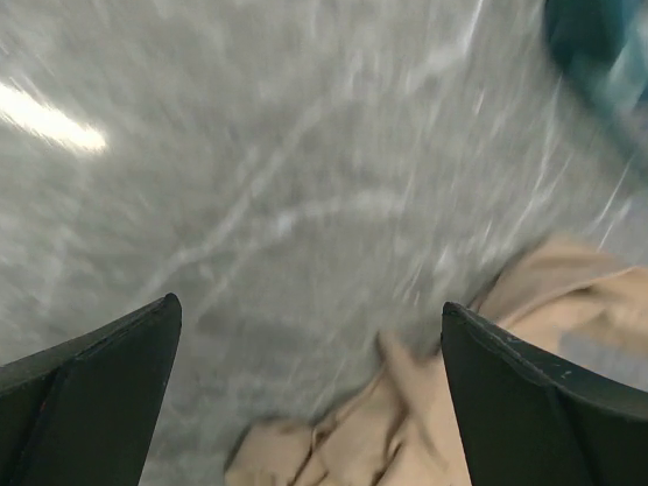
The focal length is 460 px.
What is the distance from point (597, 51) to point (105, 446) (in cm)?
39.9

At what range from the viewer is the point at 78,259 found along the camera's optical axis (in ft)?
0.743

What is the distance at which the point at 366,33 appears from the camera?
0.297 metres

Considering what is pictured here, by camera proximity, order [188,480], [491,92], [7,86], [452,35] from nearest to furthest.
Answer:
[7,86], [188,480], [452,35], [491,92]

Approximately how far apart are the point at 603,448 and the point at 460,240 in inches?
11.85

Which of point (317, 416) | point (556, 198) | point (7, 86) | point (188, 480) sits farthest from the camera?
point (556, 198)

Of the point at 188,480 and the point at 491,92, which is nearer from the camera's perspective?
the point at 188,480

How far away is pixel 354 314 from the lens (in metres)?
0.309

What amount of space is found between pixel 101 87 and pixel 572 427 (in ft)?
0.788

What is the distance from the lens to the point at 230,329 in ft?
0.877

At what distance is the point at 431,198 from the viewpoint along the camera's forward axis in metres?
0.334

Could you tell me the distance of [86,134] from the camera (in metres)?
0.224

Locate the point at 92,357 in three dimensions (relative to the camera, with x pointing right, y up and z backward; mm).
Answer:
(-49, -24, -95)

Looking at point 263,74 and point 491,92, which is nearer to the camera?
point 263,74

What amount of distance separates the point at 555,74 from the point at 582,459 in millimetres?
404

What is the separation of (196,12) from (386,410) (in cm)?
25.9

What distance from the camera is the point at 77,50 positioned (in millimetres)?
220

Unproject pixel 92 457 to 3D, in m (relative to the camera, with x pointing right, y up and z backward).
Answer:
(-0.049, -0.045, -0.095)

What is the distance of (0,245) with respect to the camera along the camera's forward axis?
0.210 metres

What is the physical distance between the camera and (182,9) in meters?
0.242

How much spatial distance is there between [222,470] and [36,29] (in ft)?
0.830

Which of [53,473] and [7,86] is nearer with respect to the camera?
[53,473]

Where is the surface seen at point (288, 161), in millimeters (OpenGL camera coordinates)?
(-21, 49, -277)
